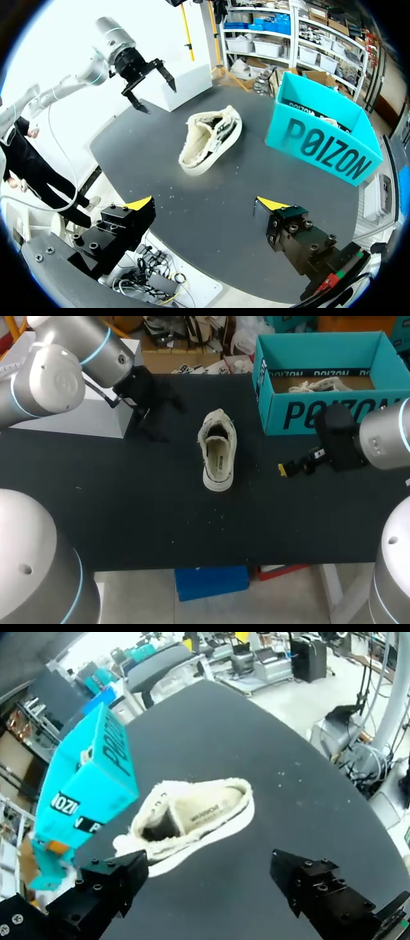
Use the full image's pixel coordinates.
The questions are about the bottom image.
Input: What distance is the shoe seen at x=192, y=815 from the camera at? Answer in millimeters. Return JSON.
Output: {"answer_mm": 282}
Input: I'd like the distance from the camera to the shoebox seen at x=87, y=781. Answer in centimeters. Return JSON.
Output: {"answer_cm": 27.9}
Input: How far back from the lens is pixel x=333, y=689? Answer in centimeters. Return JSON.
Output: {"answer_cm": 137.6}
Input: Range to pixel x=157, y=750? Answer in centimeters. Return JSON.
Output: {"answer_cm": 45.0}
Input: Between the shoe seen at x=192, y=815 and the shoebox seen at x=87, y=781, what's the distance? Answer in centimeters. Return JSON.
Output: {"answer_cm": 22.1}
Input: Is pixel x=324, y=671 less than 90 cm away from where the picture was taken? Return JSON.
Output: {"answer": false}
